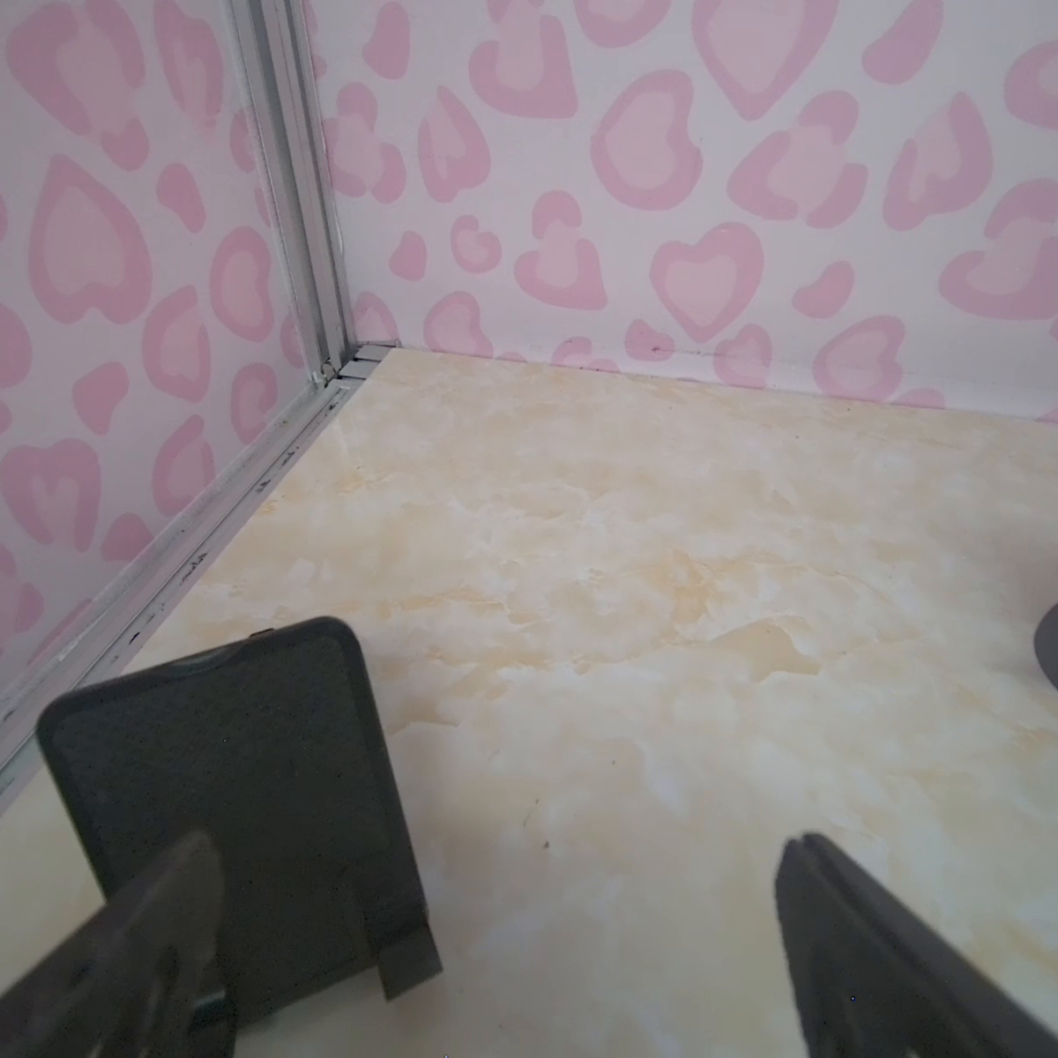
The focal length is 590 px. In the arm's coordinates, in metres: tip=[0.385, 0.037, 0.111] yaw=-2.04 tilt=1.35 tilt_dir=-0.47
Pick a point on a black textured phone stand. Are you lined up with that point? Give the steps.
Black textured phone stand: pixel (223, 778)
Where the gripper would land if lowered vertically: (496, 1050)
Offset right in the image ~ -0.062 m
Offset up in the image ~ 0.032 m
Image right, in the arm's axes = (cos(yaw), sin(yaw)) = (cos(-2.04), sin(-2.04)) = (-0.452, -0.892)
Image up, in the arm's axes = (-sin(yaw), cos(yaw)) = (0.892, -0.452)
Move = offset right * image right + offset up * image up = -0.062 * (-0.452, -0.892) + 0.032 * (0.892, -0.452) = (0.057, 0.041) m
New position = tip + move = (0.385, 0.037) + (0.057, 0.041) = (0.442, 0.078) m
Distance to move = sqrt(0.057**2 + 0.041**2) = 0.070 m
Lined up (within 0.02 m)? 0.070 >= 0.02, so no
